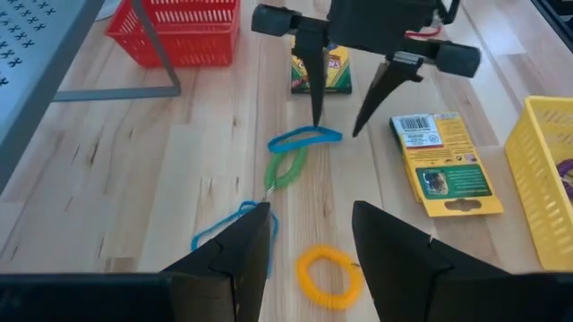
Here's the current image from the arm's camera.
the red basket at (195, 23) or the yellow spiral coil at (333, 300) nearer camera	the yellow spiral coil
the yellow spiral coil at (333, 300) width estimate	53 mm
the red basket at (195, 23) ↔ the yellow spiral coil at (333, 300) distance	409 mm
